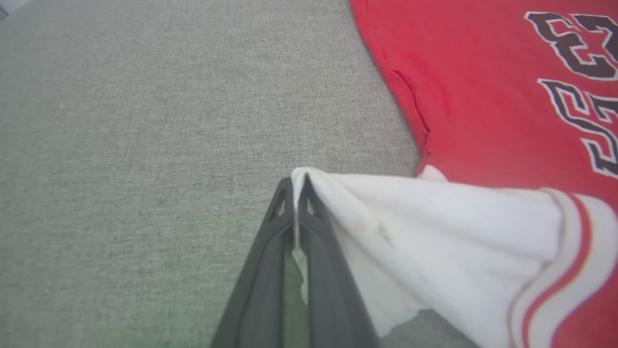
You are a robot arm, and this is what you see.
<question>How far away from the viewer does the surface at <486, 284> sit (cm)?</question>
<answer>I'd say 9.3 cm.</answer>
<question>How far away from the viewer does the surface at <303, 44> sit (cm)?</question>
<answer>I'd say 16.5 cm.</answer>
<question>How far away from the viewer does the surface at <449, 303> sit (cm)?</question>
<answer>I'd say 9.0 cm.</answer>
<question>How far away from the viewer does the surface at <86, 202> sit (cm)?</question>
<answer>I'd say 11.4 cm.</answer>
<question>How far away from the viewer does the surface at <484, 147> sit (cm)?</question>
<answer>I'd say 12.3 cm.</answer>
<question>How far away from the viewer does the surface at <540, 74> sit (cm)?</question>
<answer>I'd say 14.8 cm.</answer>
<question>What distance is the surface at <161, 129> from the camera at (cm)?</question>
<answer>The depth is 13.3 cm.</answer>
